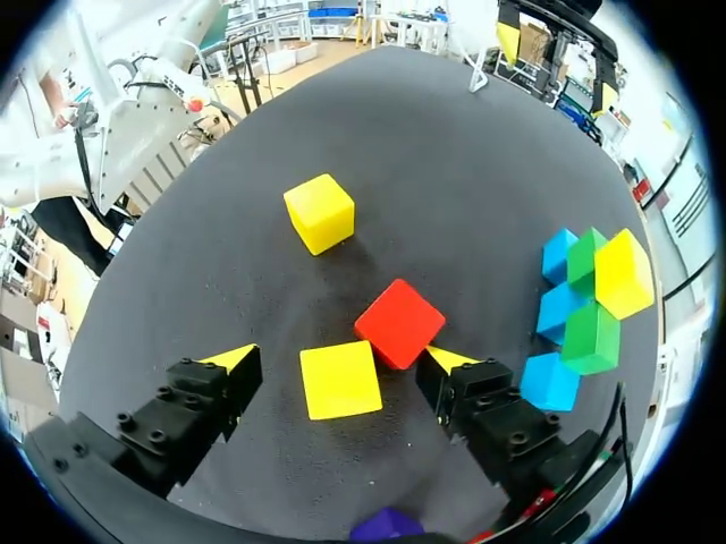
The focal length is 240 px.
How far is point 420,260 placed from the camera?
13.9cm

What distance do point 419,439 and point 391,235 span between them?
4.74 inches

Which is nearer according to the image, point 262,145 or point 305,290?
point 305,290

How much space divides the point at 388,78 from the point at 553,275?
326 mm

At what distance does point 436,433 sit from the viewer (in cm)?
9.6

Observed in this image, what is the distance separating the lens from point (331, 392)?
0.274 ft

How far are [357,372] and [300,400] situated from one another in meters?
0.044

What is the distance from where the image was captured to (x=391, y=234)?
148mm

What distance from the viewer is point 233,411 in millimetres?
75

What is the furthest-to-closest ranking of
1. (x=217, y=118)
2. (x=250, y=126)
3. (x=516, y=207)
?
(x=217, y=118)
(x=250, y=126)
(x=516, y=207)

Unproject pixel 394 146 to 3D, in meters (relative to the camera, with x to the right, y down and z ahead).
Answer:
(0.040, -0.102, 0.187)

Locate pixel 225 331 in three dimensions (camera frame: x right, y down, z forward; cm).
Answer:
(-7.1, 3.9, 12.3)

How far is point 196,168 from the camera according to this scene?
189 millimetres

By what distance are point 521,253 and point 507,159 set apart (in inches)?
4.57

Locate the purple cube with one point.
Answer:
[386,525]

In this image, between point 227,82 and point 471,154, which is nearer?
point 471,154

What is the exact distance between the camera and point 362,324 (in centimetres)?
9.6

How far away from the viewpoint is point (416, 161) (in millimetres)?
178
